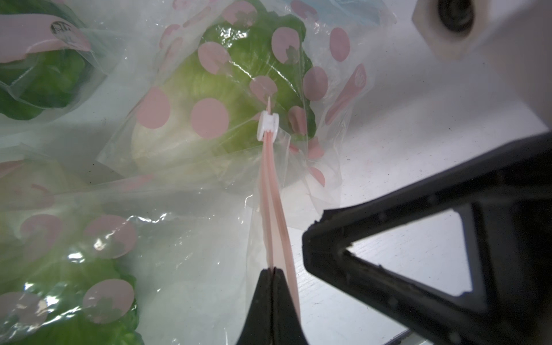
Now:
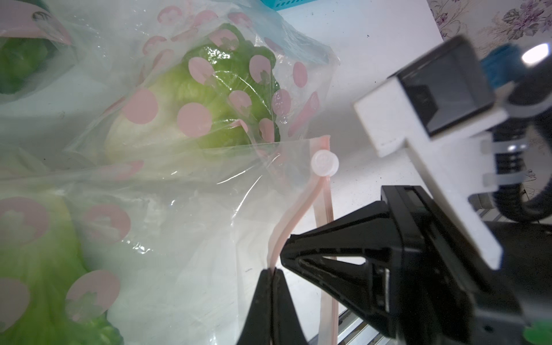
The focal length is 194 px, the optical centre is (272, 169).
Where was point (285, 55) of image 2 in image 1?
[322, 22]
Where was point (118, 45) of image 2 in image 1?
[145, 44]
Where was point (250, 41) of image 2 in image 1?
[273, 10]
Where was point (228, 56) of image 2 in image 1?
[245, 34]
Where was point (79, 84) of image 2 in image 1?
[115, 90]
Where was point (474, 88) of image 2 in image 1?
out of view
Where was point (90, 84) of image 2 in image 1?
[124, 89]
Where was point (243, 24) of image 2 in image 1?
out of view
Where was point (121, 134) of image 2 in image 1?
[137, 142]
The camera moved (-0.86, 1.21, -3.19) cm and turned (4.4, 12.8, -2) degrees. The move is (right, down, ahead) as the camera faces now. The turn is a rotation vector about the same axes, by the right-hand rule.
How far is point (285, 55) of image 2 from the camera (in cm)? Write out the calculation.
Match in image 1: (322, 22)
Lens distortion: small, but non-square pixels can throw off triangulation
Depth ≈ 20.7 cm
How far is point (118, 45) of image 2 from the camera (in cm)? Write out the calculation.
Match in image 1: (145, 44)
Lens distortion: small, but non-square pixels can throw off triangulation
Depth ≈ 23.4 cm
